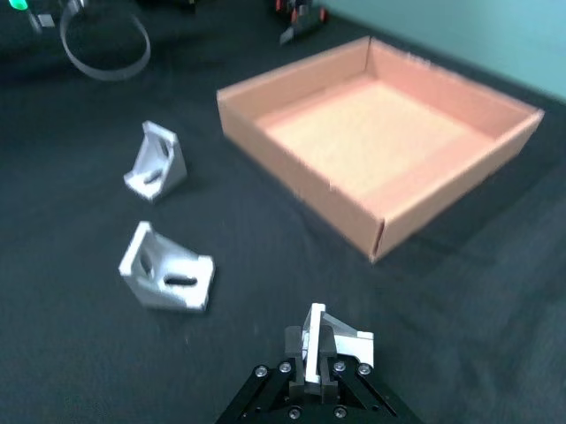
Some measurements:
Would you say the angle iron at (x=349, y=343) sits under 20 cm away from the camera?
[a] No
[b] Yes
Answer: [b] Yes
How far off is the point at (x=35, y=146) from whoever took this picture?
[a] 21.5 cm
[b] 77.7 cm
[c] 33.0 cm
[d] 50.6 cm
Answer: [c] 33.0 cm
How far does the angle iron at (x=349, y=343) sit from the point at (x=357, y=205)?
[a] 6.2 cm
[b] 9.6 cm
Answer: [b] 9.6 cm
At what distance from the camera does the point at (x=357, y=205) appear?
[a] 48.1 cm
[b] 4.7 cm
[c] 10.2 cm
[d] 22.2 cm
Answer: [d] 22.2 cm
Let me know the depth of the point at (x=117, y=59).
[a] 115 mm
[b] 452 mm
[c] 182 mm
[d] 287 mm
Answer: [b] 452 mm
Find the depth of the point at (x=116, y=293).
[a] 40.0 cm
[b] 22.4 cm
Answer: [b] 22.4 cm
